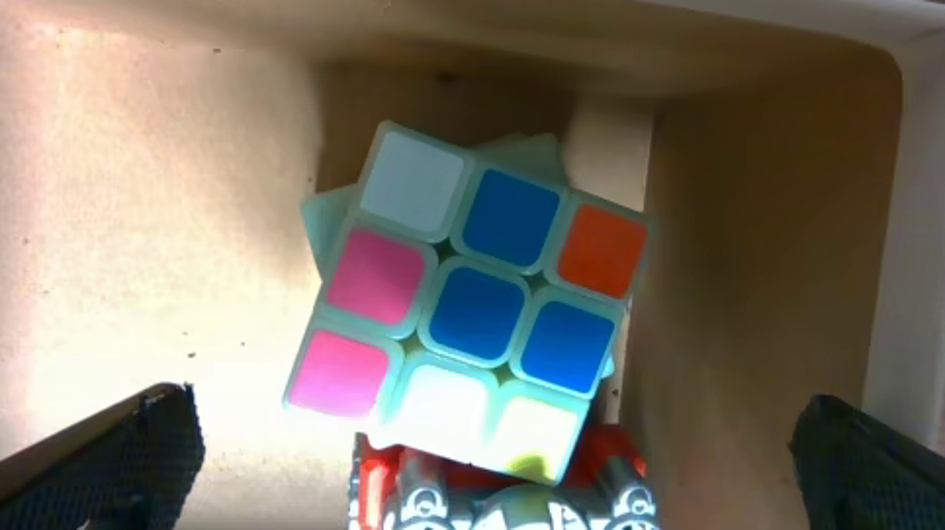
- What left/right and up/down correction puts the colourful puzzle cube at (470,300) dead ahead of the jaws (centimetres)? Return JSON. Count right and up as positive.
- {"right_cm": -0.3, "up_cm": 0.8}
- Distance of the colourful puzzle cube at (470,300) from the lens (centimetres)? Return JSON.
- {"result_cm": 11.7}
